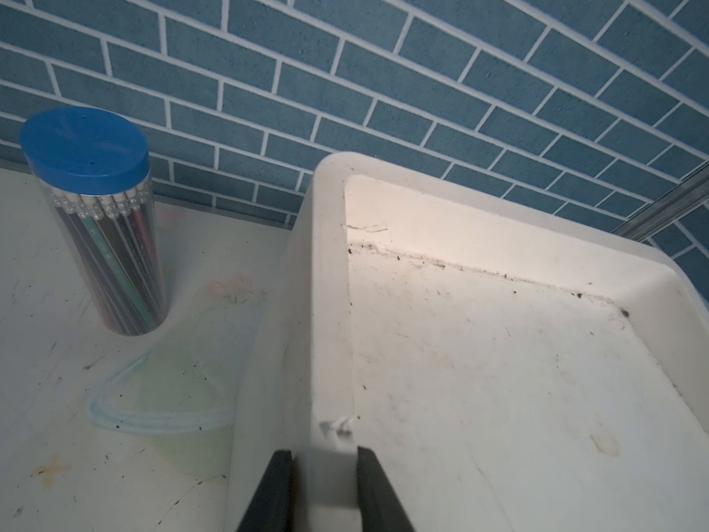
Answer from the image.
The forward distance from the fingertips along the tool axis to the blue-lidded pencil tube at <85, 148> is 145 millimeters.
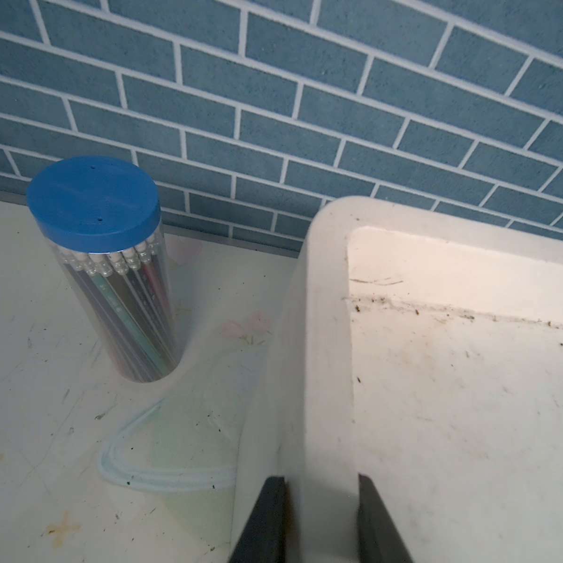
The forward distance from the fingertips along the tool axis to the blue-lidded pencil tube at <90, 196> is 135 millimeters.
